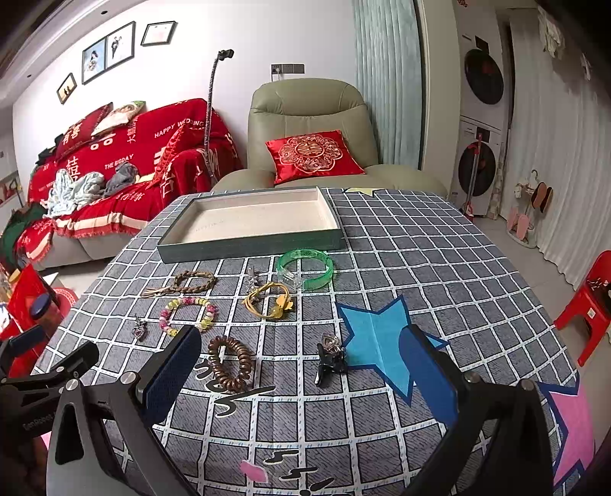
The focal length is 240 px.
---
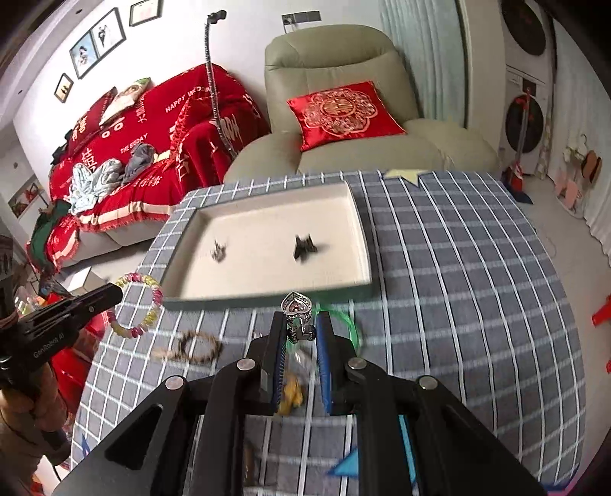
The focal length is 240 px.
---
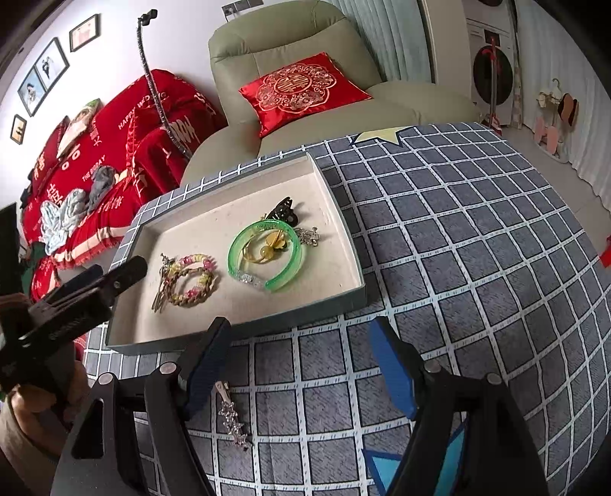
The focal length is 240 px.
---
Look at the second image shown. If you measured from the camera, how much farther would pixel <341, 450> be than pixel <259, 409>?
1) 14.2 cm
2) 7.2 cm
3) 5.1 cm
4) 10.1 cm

4)

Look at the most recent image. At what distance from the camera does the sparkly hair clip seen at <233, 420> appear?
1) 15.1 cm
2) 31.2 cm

1)

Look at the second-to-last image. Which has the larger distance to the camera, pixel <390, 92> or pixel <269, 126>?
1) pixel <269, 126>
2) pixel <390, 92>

1)

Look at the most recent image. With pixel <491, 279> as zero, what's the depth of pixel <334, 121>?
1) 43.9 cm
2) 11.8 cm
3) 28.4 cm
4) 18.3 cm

1)

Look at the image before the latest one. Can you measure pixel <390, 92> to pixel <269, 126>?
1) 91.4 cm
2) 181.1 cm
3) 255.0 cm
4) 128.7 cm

1)

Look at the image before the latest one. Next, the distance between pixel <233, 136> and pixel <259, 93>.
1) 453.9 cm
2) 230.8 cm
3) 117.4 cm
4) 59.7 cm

4)

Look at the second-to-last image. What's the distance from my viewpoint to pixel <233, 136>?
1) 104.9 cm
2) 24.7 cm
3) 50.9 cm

1)

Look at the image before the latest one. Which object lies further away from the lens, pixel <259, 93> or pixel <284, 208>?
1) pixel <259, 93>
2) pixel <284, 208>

1)

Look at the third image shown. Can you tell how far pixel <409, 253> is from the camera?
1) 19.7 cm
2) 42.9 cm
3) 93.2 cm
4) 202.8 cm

1)

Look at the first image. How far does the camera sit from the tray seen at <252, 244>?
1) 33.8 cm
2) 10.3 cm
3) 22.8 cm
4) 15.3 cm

1)

